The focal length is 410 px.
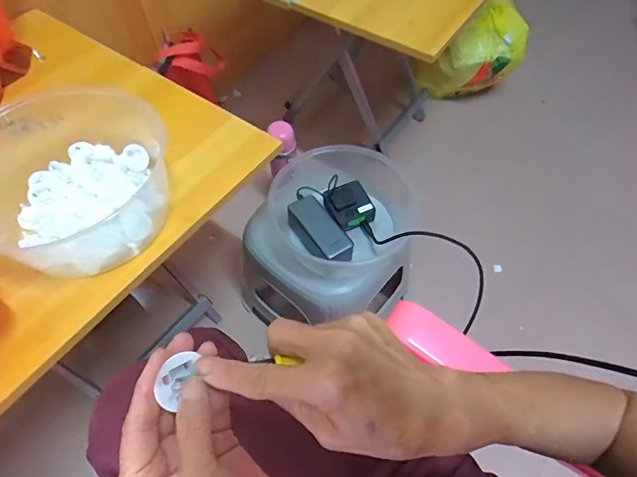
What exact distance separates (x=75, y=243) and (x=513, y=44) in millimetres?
1166

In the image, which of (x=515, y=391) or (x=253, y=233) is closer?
(x=515, y=391)

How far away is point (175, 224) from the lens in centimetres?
51.2

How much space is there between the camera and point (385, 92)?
1.253m

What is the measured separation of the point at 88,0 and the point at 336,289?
89.3 cm

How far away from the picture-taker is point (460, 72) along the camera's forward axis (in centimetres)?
117.1

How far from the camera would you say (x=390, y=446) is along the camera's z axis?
0.219m

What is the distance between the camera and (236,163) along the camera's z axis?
1.846ft

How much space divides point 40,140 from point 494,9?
3.756 feet

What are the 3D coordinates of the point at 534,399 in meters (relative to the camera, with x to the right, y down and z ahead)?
(0.149, 0.111, 0.282)

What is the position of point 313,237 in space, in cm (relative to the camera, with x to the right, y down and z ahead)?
(-0.9, -0.2, 67.2)

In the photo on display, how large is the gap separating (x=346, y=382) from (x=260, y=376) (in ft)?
0.162

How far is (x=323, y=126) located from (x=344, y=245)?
96.7cm

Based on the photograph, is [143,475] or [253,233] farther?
[253,233]

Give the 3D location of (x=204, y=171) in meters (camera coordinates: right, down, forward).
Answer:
(-0.156, -0.092, 0.560)

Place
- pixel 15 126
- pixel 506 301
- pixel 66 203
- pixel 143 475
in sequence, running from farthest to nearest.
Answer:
pixel 506 301, pixel 15 126, pixel 66 203, pixel 143 475

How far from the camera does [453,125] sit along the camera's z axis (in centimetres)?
139.2

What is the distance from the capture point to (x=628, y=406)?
12.67 inches

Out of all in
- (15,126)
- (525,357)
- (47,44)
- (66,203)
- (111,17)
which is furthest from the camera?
(111,17)

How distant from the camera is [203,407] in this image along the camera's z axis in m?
0.228

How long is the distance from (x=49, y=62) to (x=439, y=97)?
40.97 inches

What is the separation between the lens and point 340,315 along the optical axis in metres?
0.673

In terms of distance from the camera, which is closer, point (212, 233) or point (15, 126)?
point (15, 126)
